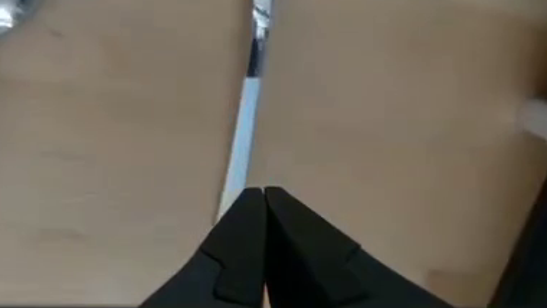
> Along the viewing direction, how far away is the fork seen at (259, 38)? Reply in plain English.
From the lens, the fork seen at (259, 38) is about 138mm away.
> How far is point (33, 29) from where the picture was taken? Reply in plain English.
The distance from the camera to point (33, 29) is 122mm.
> Let me check the distance from point (478, 156) to the fork seen at (259, 38). Reply in plain English.
Measured in 3D, the distance from point (478, 156) to the fork seen at (259, 38) is 89mm.
> Point (478, 156) vs point (101, 72): is the first one nearer the camera? Reply YES or NO.
NO
> Can you measure point (33, 29) to point (403, 173)? Reply in plain English.
Straight-line distance, point (33, 29) to point (403, 173): 126mm.
> Please compute the straight-line distance between point (324, 300) and point (101, 72). Reply in plain English.
The 3D distance between point (324, 300) and point (101, 72) comes to 96mm.
> If I'm looking through this camera, how far away is point (324, 300)? Reply in plain English.
From the viewpoint of this photo, point (324, 300) is 65mm away.
